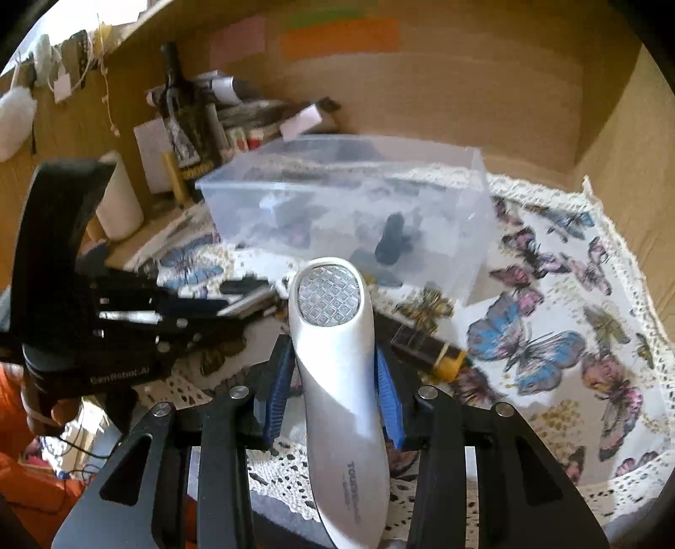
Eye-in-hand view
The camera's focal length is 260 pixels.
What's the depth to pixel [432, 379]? It's roughly 13.9 centimetres from the lens.
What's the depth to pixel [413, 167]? It's roughly 29.7 centimetres from the lens.
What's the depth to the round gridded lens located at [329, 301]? It's roughly 10.6 centimetres from the lens.
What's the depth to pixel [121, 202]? It's roughly 32.4 centimetres from the lens.
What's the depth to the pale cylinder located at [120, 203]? It's roughly 32.4 centimetres from the lens.
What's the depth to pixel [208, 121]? It's roughly 32.9 centimetres from the lens.
